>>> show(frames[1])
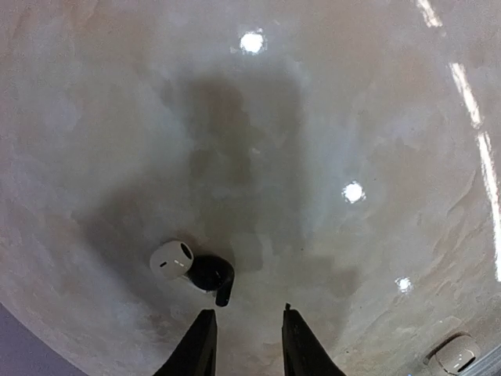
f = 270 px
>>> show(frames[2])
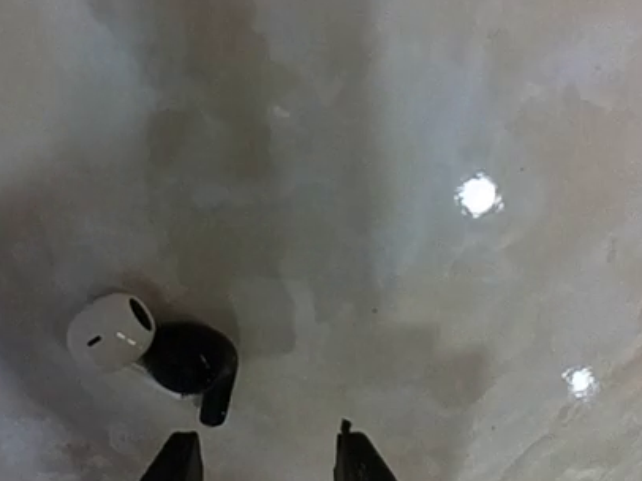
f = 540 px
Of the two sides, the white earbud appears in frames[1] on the left.
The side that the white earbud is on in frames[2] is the left.
